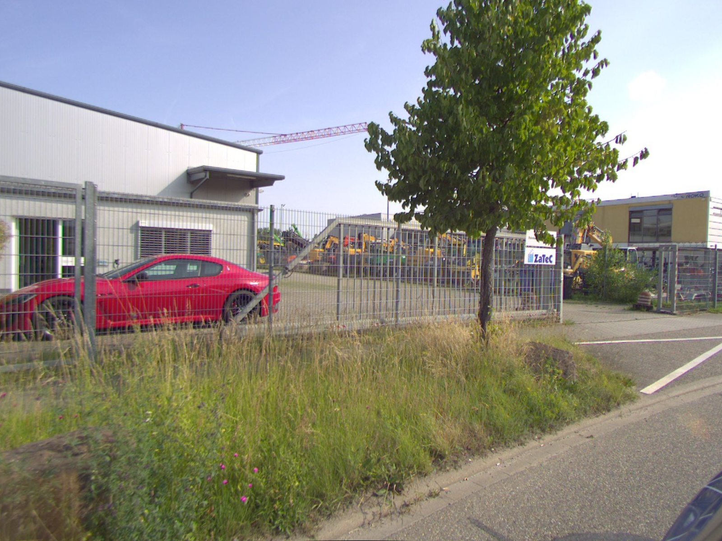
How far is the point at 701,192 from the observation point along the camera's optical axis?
38.5m

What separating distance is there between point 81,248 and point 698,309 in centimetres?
1773

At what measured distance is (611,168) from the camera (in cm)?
498

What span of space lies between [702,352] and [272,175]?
20767 millimetres

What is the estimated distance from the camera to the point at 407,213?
5.55 m

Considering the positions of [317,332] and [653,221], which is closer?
[317,332]

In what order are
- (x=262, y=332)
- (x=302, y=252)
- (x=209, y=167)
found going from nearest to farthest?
(x=262, y=332) → (x=302, y=252) → (x=209, y=167)

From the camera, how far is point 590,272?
2008 centimetres

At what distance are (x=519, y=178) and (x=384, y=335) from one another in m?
3.82

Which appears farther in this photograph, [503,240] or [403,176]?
[503,240]

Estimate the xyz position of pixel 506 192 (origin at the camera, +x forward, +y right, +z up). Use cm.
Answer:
(523, 170, 87)

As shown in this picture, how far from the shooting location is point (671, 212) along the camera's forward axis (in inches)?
1604

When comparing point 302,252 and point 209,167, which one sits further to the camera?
point 209,167

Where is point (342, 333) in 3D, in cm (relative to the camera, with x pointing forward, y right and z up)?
(788, -33, -106)

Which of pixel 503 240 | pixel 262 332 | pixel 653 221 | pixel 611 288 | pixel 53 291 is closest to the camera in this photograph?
pixel 53 291

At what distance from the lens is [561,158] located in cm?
450

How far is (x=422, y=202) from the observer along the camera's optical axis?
5821 mm

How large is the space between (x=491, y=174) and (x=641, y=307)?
13.0 meters

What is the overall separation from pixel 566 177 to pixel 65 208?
527 inches

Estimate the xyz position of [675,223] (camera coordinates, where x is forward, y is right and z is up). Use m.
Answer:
(40.21, 28.13, 4.04)

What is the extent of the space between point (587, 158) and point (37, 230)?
19423 millimetres

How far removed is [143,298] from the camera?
301 inches

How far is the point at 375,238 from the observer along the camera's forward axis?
7.67m
